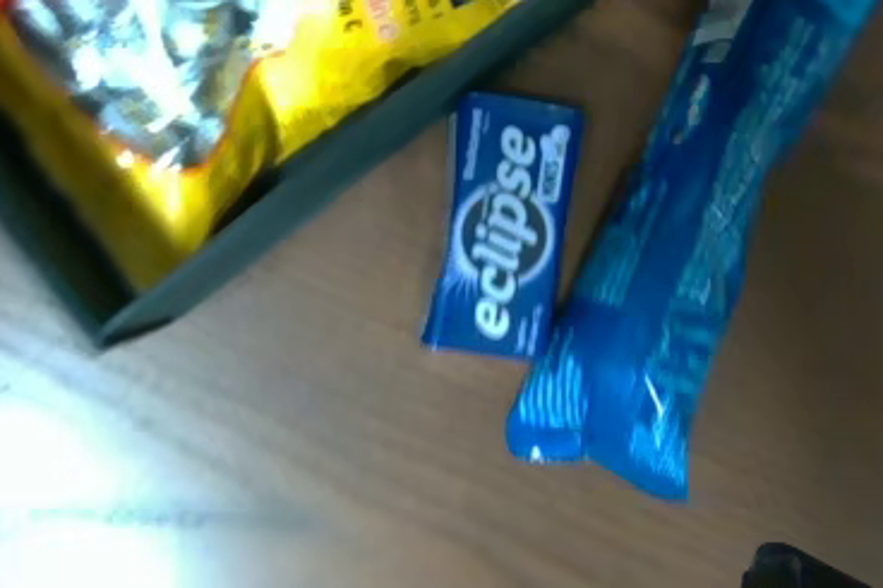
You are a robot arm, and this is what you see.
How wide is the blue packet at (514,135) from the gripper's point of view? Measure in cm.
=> 3.4 cm
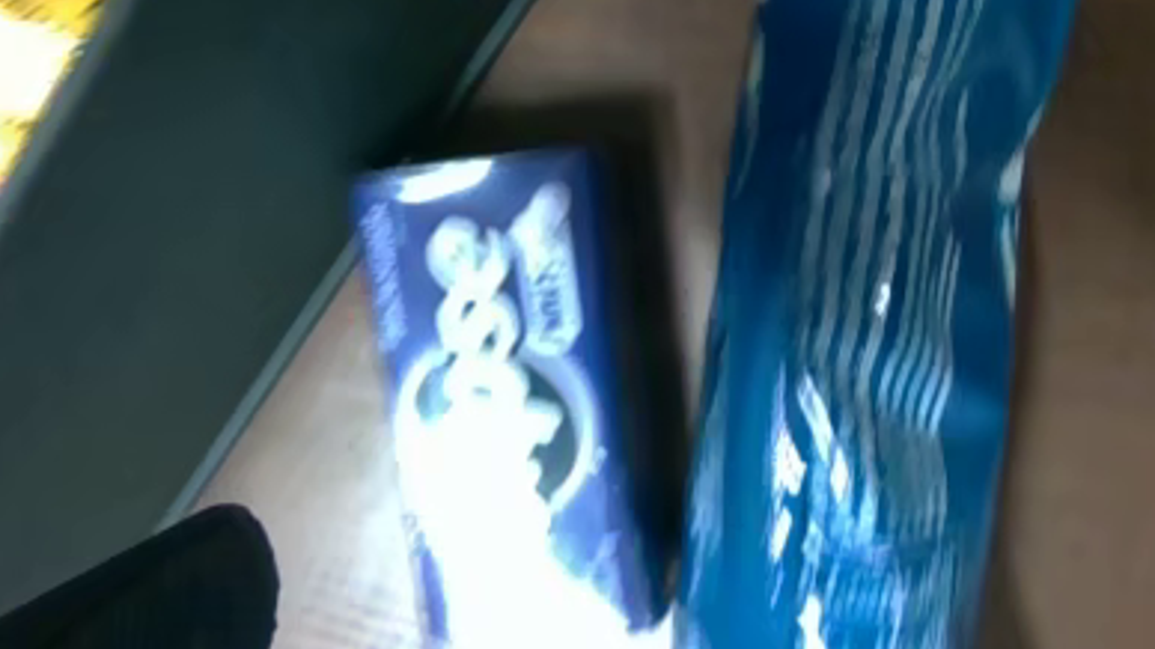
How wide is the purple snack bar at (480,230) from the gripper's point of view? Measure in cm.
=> 3.6 cm
